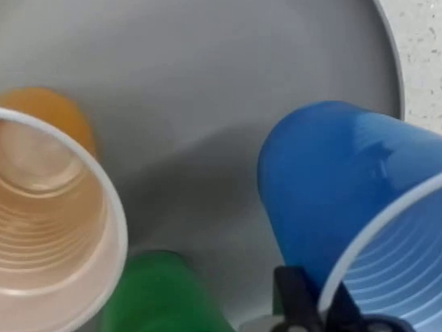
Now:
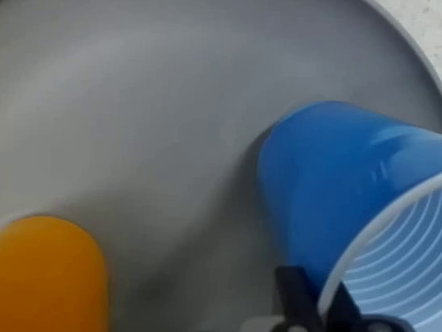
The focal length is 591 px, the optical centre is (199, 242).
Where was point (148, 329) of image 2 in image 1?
hidden
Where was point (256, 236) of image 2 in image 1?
[227, 167]
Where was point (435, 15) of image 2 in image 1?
[407, 22]
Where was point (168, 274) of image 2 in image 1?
[145, 183]
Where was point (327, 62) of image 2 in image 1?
[322, 33]
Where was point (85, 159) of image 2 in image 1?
[105, 58]
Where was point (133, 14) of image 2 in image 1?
out of view
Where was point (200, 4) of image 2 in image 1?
out of view
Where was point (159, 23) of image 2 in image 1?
out of view
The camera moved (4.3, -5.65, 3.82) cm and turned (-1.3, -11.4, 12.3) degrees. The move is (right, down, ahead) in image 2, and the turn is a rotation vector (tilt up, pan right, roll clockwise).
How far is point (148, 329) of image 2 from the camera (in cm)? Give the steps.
Match in image 1: hidden, so can't triangulate
Estimated depth ≈ 30.4 cm
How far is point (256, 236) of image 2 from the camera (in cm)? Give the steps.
Match in image 1: (227, 167)
Lens distortion: small
Corrected for the turn = (227, 167) rotated by (1.3, 11.4, -12.3) degrees = (328, 134)
Parallax in y = 134 − 236 = -102 px
Pixels from centre = 134 − 242 = -108 px
Depth = (focal length × move down − pixels from centre × move ahead) ÷ parallax = (591 × (-5.65) − (-108) × 3.82) ÷ (-102) = (-3339.15 − (-412.56)) ÷ (-102) = -2926.59 ÷ (-102) = 28.7 cm
